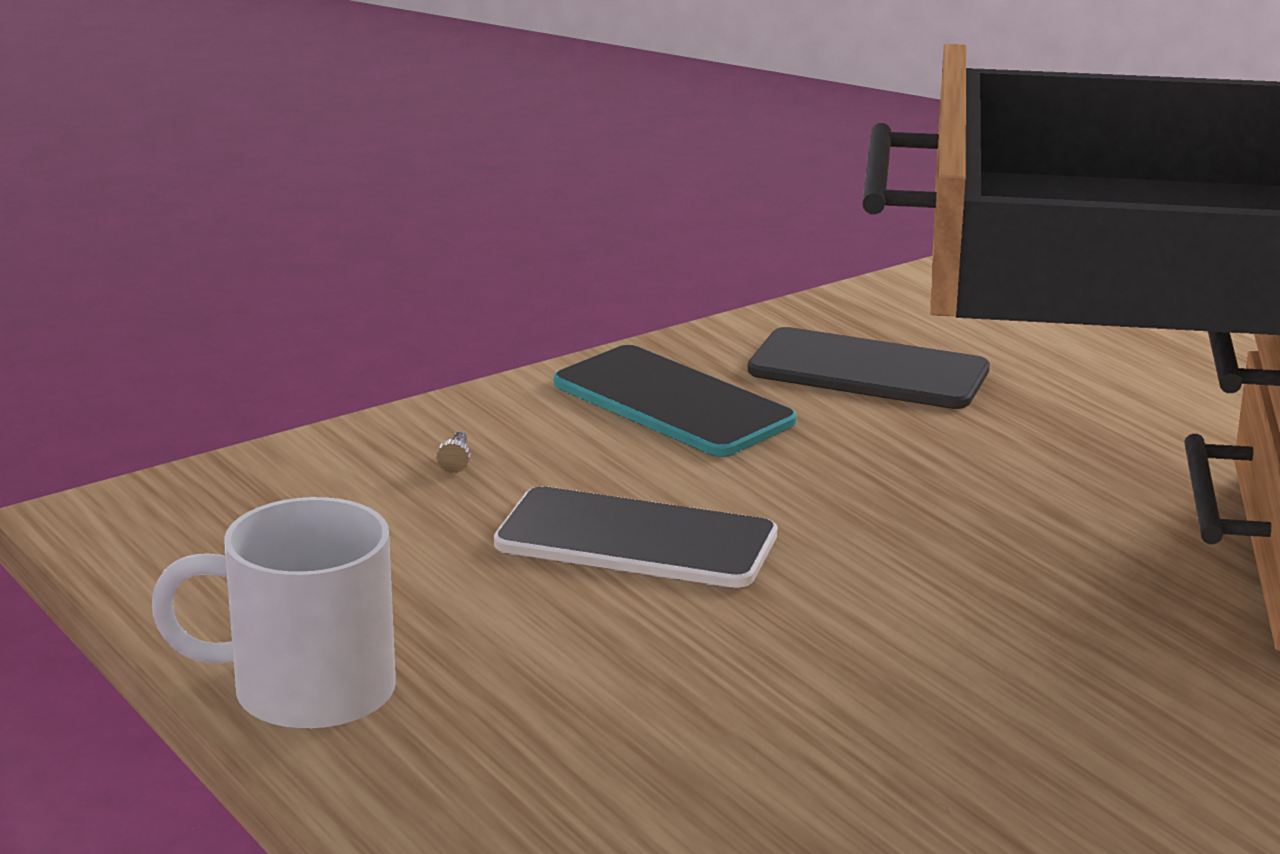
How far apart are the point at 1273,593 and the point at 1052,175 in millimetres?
258

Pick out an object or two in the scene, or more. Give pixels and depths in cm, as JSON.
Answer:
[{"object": "mug", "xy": [298, 619], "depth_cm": 111.1}, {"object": "bolt", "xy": [454, 453], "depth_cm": 137.2}]

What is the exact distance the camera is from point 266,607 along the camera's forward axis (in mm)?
1111

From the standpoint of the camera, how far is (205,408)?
10.501 feet

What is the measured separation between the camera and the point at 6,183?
3.978 meters

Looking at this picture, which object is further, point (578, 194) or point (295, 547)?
point (578, 194)

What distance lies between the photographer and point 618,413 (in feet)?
4.743

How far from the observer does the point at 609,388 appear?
1463 millimetres

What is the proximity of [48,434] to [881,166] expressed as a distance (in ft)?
6.992

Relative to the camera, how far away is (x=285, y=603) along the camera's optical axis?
1107 millimetres

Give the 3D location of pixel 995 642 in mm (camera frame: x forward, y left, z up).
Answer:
(1211, -179, -109)

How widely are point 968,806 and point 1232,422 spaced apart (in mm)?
453

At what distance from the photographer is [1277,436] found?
123.9 centimetres

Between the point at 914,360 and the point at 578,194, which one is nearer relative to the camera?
the point at 914,360

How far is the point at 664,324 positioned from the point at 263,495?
7.008ft

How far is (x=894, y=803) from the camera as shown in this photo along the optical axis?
3.556 feet

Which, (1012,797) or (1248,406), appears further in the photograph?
(1248,406)

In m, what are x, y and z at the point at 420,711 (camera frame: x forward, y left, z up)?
(1.150, 0.105, -0.136)
